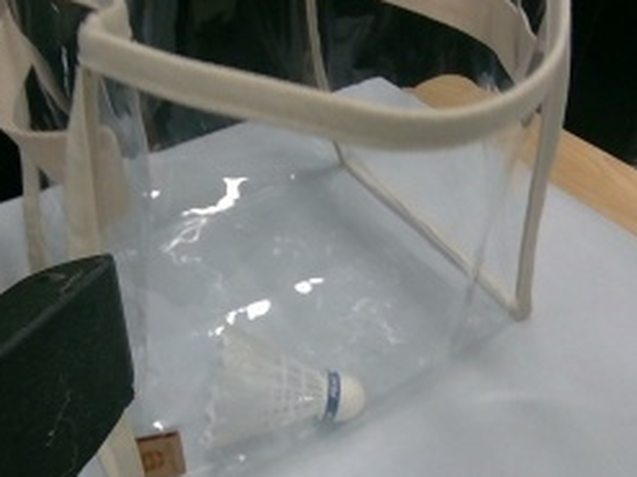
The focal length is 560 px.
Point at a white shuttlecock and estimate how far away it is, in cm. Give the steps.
Position in the image: (272, 393)
Edge pixels: (212, 384), (356, 413)
Span in pixels = √((356 − 212)² + (413 − 384)²) = 147 px
Physical span ≈ 8.1 cm
Depth = focal length × physical span ÷ span in pixels = 560 × 8.1 ÷ 147 = 30.9 cm
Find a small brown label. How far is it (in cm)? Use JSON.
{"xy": [158, 444], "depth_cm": 23.5}
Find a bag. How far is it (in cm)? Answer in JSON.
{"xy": [359, 225], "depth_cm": 41.0}
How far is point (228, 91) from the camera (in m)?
0.13
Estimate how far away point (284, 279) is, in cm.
37.2
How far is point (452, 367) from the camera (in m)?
0.32
